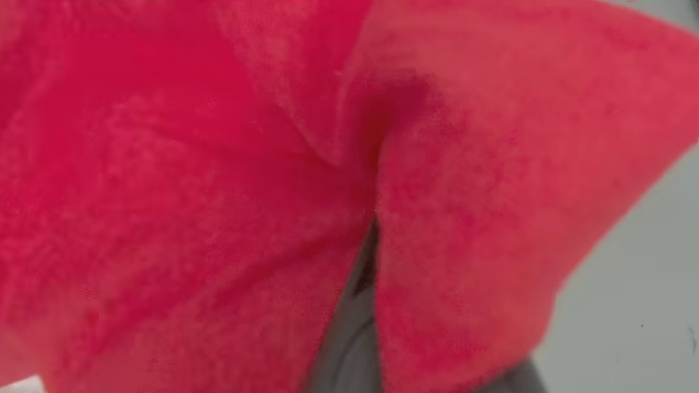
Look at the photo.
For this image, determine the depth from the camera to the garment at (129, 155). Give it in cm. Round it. 14 cm
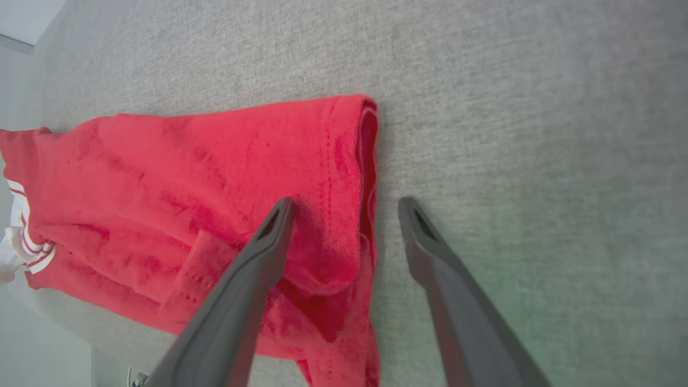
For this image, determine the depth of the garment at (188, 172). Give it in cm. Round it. 14 cm
